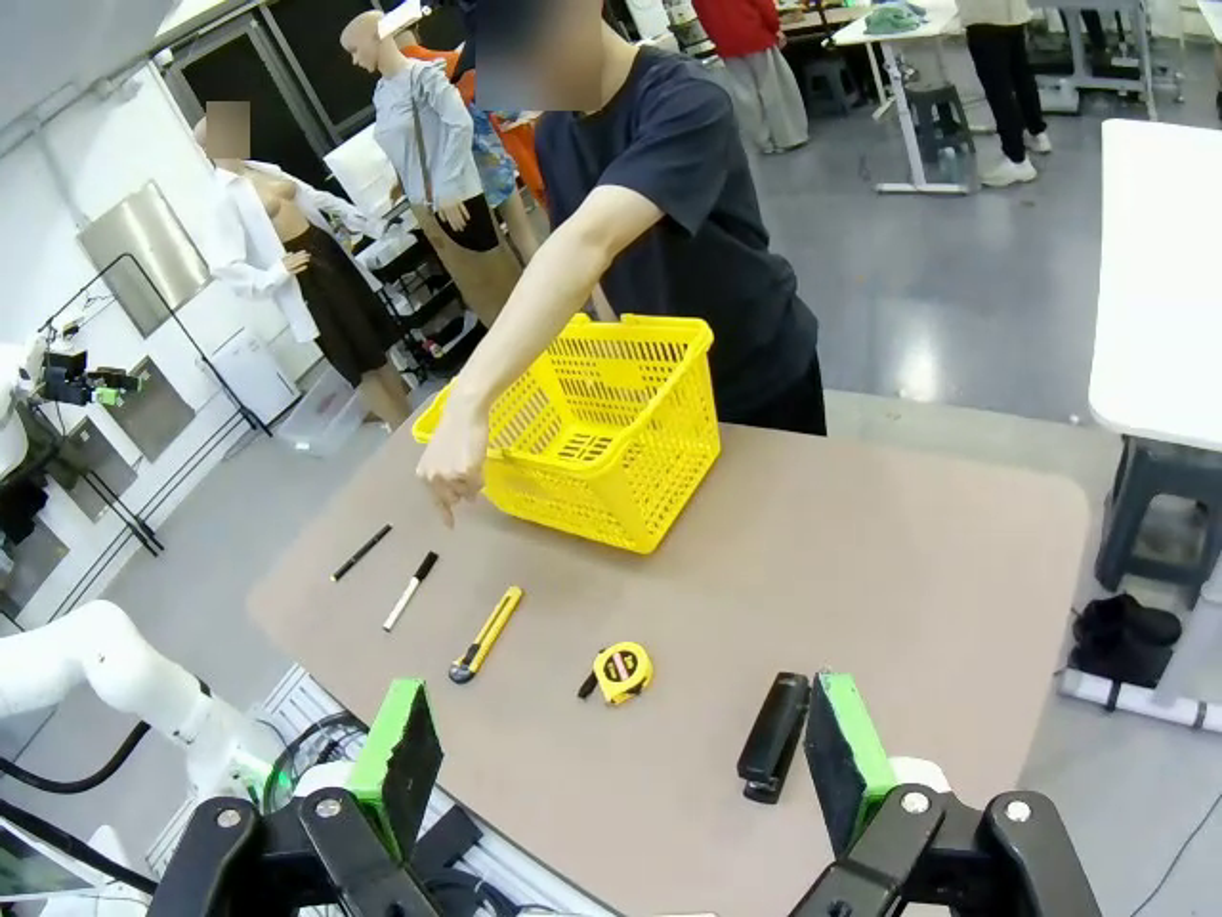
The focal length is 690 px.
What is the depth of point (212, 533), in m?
3.336
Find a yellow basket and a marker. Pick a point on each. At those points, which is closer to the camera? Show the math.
Yellow basket: pixel (575, 482), depth: about 73.9 cm
Marker: pixel (430, 558), depth: about 98.5 cm
Compare the depths: 73.9 < 98.5
Closer: yellow basket
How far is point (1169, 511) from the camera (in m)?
1.364
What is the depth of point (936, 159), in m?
3.299
